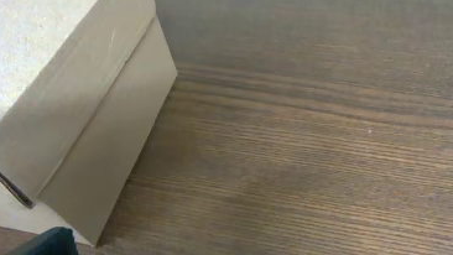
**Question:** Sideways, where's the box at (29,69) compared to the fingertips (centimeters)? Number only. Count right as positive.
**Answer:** -10.2

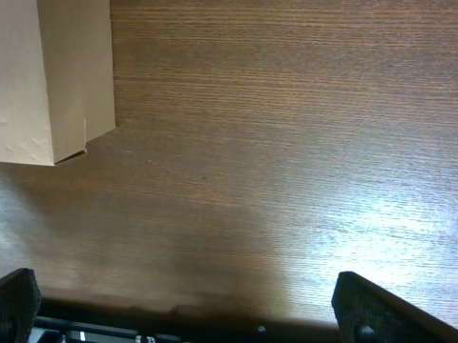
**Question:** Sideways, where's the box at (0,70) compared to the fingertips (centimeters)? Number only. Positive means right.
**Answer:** -10.3

